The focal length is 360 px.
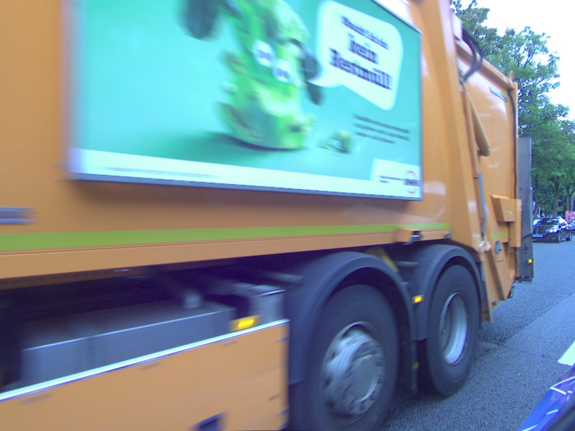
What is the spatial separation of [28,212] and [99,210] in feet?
0.80

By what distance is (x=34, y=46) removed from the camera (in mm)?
1001

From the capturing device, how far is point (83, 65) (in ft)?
4.01

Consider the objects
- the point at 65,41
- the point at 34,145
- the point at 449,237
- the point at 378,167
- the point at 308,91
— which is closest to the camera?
the point at 65,41

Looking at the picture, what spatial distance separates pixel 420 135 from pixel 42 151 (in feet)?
7.92

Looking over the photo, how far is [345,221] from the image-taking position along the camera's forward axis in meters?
2.19

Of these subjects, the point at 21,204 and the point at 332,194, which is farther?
the point at 332,194

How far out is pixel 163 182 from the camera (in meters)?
1.16

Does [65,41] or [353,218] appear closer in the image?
[65,41]

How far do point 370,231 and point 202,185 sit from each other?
1.55 m

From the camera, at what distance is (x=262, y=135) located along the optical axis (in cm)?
155

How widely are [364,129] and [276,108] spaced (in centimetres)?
60

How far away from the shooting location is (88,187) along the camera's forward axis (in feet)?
3.77

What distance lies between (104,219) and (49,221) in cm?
20

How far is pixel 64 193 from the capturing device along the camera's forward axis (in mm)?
1098

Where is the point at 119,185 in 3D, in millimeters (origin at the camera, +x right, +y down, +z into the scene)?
(-631, -107, 1319)

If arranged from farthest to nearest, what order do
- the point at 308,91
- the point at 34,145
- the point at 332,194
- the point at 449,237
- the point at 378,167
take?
the point at 449,237
the point at 378,167
the point at 332,194
the point at 308,91
the point at 34,145

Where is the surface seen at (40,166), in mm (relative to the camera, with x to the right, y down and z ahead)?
(-828, -160, 1166)

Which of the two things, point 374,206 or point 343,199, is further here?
point 374,206

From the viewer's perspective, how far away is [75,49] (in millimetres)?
1044

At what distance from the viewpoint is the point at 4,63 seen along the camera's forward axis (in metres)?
1.07

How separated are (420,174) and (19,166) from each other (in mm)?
2429

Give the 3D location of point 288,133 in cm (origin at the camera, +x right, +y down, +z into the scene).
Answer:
(1, -39, 178)
